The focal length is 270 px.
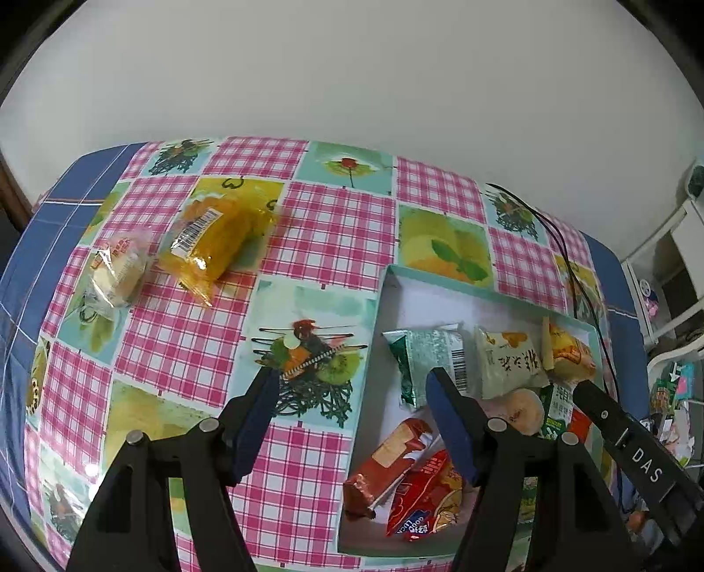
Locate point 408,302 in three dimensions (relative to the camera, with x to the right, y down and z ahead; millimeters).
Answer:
(51, 0, 238)

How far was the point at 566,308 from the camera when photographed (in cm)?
27.0

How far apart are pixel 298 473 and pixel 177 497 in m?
0.108

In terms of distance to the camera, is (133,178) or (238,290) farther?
(133,178)

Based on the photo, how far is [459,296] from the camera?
23.7 cm

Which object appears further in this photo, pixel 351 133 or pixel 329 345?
pixel 351 133

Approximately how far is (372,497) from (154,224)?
33.1 centimetres

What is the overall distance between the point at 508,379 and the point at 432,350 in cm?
8.5

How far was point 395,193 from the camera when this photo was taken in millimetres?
297

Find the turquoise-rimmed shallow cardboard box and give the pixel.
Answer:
(387, 282)

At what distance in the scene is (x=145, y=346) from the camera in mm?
188

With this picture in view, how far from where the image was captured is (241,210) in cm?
20.8

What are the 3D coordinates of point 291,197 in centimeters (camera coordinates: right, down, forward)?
(-6.4, -11.4, 27.2)

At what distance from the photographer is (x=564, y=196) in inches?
12.88

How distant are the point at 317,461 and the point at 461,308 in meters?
0.186

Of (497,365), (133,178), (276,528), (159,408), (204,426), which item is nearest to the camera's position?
(204,426)

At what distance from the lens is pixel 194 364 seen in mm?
192

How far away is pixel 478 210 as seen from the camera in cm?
30.9
